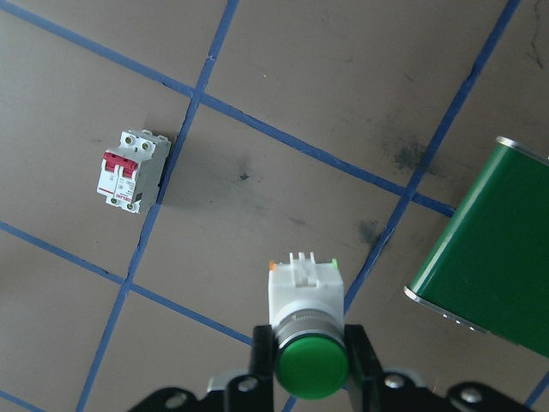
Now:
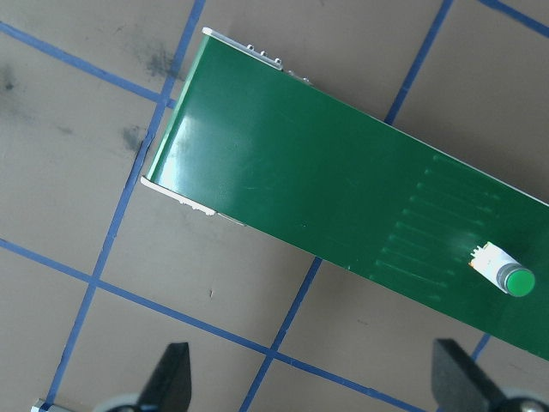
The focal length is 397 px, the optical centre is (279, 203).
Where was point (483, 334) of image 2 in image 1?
out of view
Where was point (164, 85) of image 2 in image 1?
[411, 178]
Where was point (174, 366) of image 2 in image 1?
on the gripper
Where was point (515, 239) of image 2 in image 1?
out of view
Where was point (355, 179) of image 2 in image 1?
out of view
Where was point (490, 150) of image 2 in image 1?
out of view
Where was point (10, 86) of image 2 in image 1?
[245, 176]
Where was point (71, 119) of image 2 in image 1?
[306, 211]
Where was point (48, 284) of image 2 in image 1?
hidden
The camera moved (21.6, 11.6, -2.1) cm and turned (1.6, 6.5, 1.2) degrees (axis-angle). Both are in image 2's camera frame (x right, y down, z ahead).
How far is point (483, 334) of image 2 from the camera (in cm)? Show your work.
In image 1: out of view, so can't triangulate
Depth by eye ≈ 50.5 cm
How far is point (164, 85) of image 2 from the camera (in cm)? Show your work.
In image 1: (411, 178)
Lens distortion: small
With the camera's turn undone = (411, 178) rotated by (-1.6, -6.5, -1.2) degrees = (362, 188)
Disparity in x = 362 − 164 = 198 px
Pixels from centre = 362 − 279 = 83 px
Depth = (focal length × move right − pixels from centre × move ahead) ÷ disparity = (397 × 21.6 − 83 × (-2.1)) ÷ 198 = (8575.2 − (-174.3)) ÷ 198 = 8749.5 ÷ 198 = 44.2 cm
